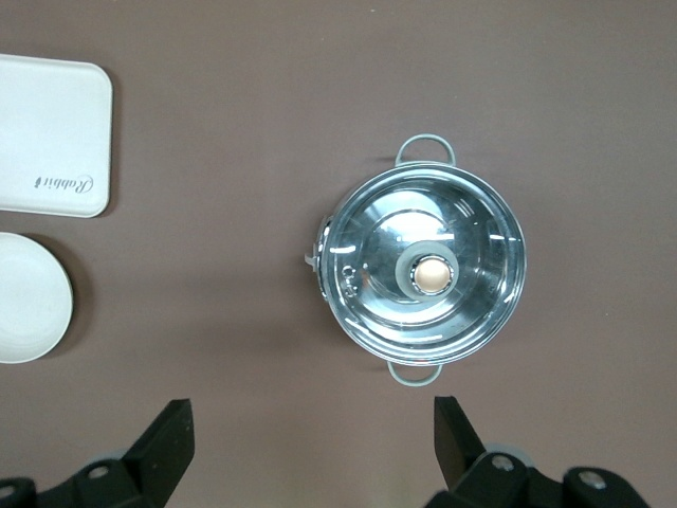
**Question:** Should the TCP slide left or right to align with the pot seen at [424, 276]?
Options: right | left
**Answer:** right

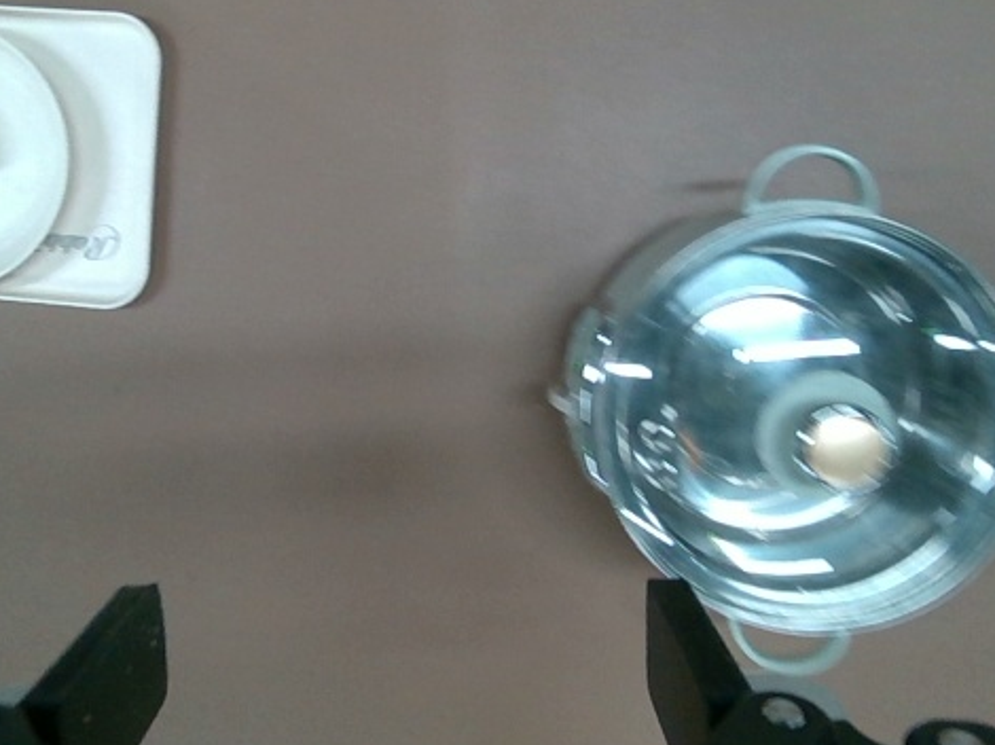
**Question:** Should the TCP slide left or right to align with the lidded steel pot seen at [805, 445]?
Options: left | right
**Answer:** right

